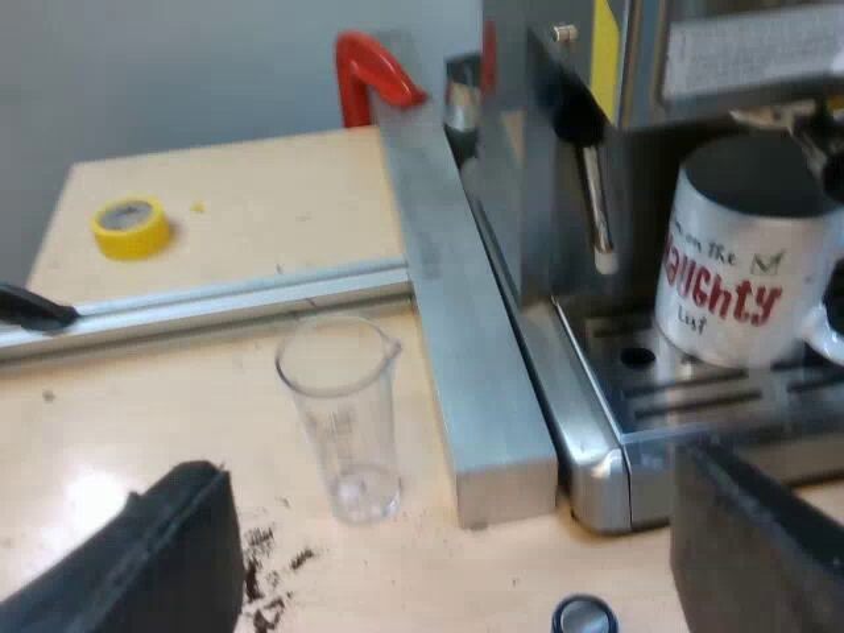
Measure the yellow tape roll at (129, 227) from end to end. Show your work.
True size ≈ 5.2 cm
Edges: (97, 240), (164, 217)
Apparent size = √((164 - 97)² + (240 - 217)²) = 71 px
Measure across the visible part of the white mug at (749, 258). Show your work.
True size ≈ 11.7 cm
Edges: (749, 135), (749, 367)
Apparent size = 367 - 135 = 232 px
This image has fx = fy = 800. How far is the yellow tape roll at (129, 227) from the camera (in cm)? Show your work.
Depth = focal length × true size / apparent size = 800 × 5.2 / 71 = 58.6 cm
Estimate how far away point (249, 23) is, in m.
0.769
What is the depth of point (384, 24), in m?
0.785
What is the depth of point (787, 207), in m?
0.359
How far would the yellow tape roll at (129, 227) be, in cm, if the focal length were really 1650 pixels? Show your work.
Depth = focal length × true size / apparent size = 1650 × 5.2 / 71 = 120.8 cm
